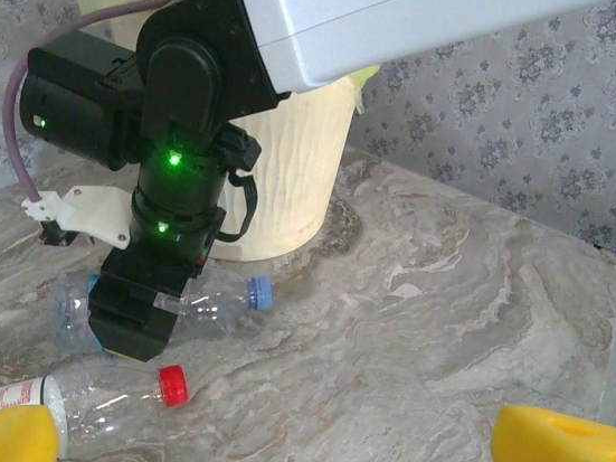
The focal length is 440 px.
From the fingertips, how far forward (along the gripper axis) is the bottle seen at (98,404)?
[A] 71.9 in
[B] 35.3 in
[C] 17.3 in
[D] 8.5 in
D
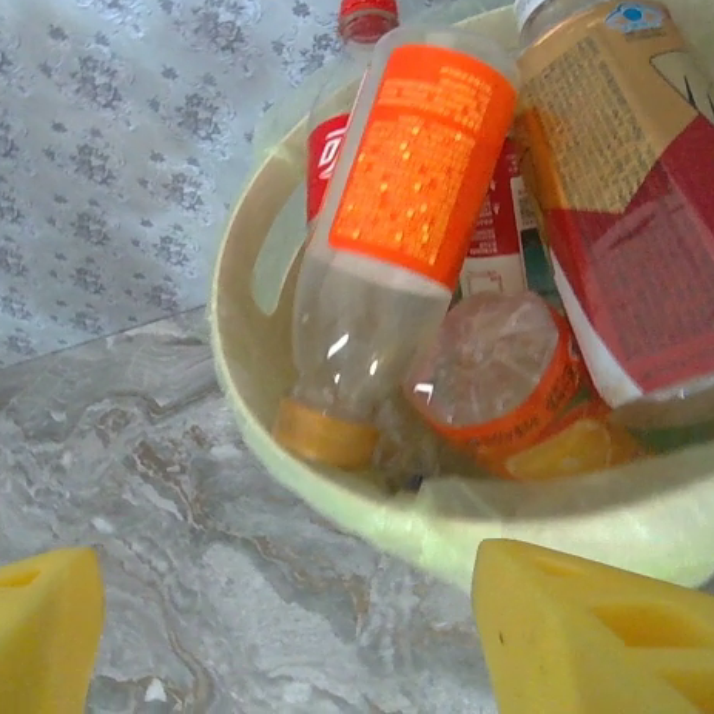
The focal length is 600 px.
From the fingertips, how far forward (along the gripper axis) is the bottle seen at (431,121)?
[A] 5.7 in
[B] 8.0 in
A
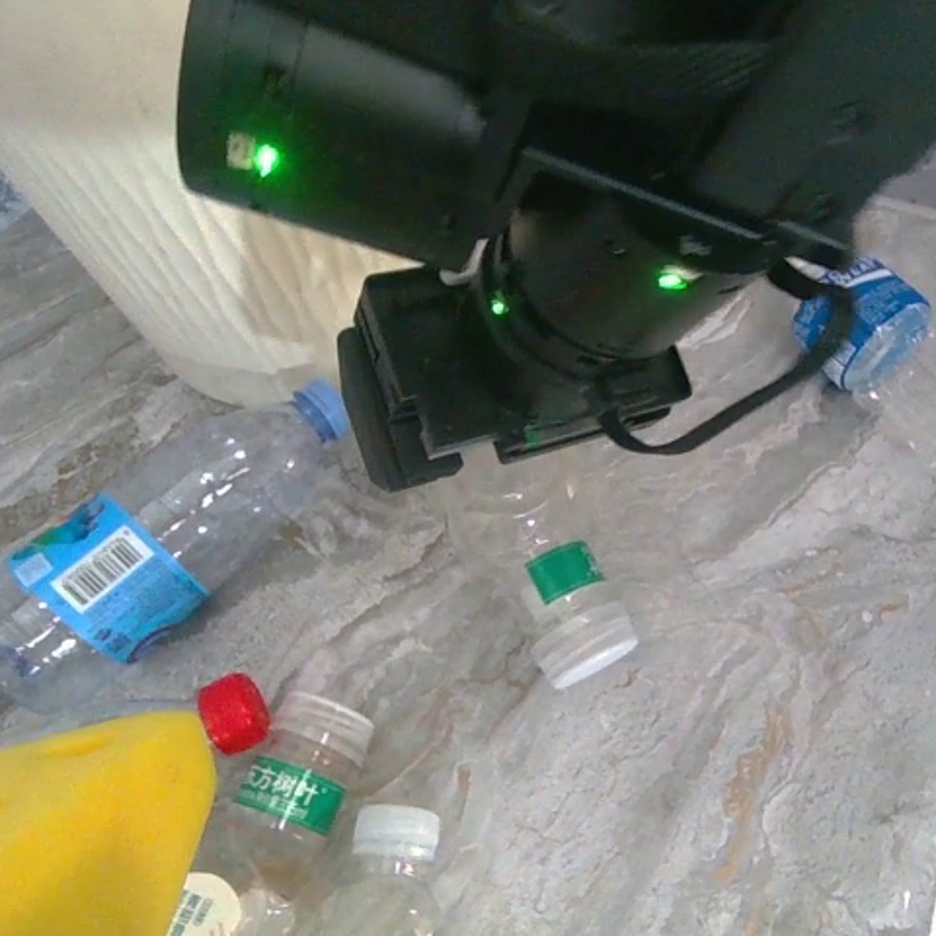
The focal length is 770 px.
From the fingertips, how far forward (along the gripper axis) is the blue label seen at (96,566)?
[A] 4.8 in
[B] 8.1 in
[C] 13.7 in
B
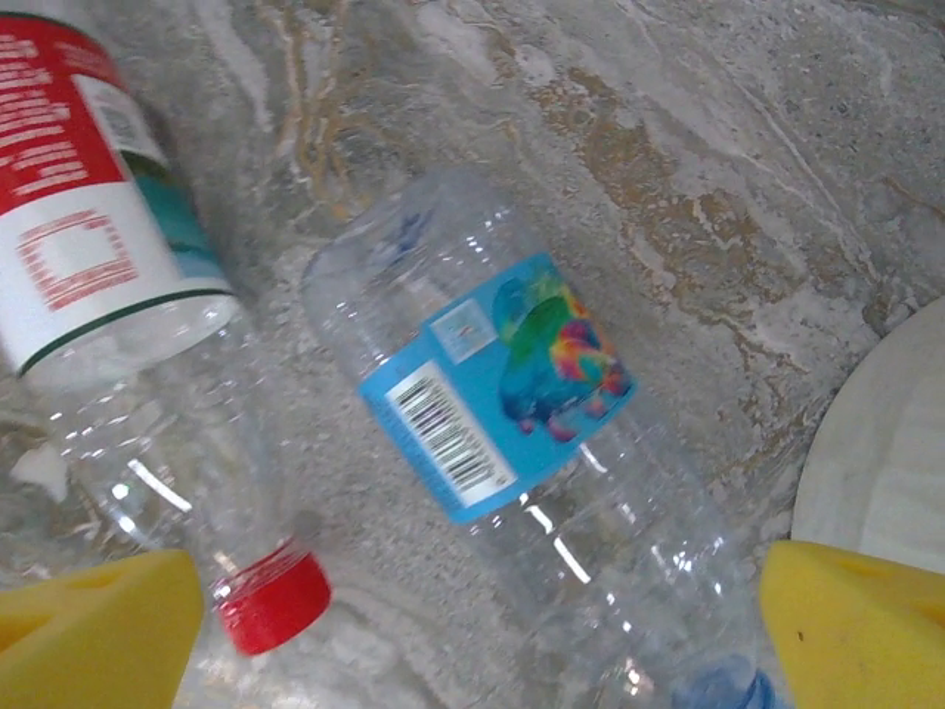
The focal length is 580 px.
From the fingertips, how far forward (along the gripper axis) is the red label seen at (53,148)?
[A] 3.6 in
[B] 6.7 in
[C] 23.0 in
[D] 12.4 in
A
